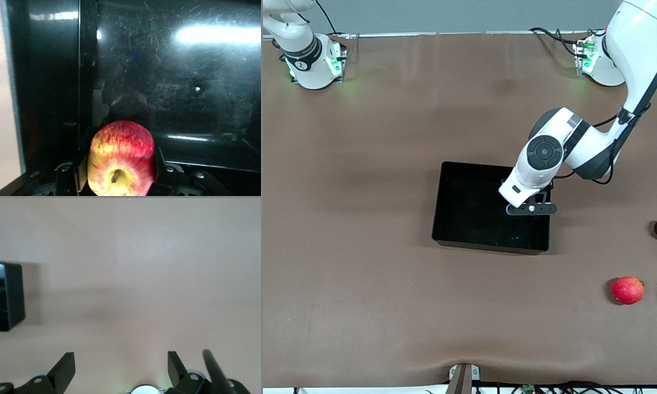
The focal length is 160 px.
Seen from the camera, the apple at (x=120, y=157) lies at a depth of 12.7 cm.
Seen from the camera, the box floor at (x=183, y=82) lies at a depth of 19.4 cm.
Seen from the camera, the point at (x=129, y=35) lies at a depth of 18.1 cm.
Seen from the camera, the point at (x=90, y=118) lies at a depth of 21.4 cm.
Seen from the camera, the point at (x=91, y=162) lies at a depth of 13.4 cm.
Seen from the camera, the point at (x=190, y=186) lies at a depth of 10.3 cm.
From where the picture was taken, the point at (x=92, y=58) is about 19.0 cm away.
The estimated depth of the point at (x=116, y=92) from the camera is 20.1 cm.
